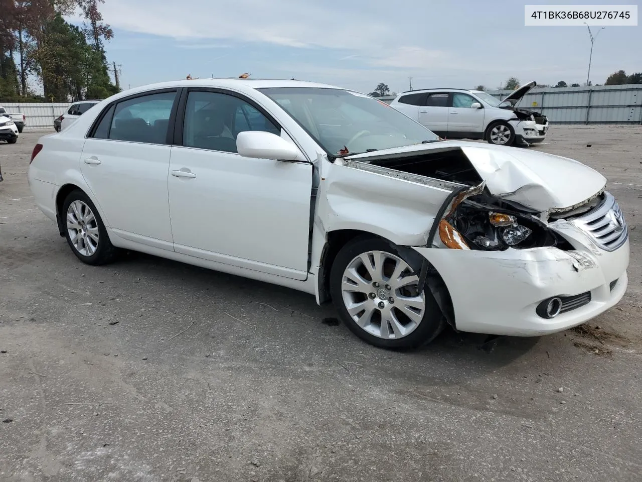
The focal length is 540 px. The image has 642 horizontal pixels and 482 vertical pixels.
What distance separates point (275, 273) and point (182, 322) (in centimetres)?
79

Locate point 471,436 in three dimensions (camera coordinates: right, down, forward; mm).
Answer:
(713, 925, 2541)

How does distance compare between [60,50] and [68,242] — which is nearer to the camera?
[68,242]

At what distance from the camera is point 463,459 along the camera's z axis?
2.38 metres

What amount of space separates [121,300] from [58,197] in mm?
1605

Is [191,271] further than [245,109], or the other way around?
[191,271]

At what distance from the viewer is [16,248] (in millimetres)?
5785

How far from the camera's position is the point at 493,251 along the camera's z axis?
2859 millimetres

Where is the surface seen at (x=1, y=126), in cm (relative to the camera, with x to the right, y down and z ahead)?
(-1152, -414, 1931)

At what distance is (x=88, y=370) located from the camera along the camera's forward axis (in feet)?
10.5

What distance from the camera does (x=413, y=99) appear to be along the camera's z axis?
54.3ft

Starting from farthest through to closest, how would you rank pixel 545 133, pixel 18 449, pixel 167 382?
pixel 545 133 > pixel 167 382 > pixel 18 449

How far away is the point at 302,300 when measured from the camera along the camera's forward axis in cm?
424

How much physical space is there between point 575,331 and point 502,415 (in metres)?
1.22

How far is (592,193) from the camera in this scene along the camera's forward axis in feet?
10.7

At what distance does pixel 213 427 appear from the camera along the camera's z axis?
8.63 feet

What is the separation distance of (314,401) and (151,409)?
2.80 feet

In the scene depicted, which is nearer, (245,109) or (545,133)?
(245,109)

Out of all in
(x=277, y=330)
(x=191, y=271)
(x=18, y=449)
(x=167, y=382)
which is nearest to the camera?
(x=18, y=449)

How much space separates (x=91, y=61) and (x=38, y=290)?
55.7 meters

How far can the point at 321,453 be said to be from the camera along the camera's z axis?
244cm

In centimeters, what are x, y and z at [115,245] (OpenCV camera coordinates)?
(-186, 4, 484)

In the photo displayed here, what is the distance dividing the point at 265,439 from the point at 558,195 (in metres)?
2.06
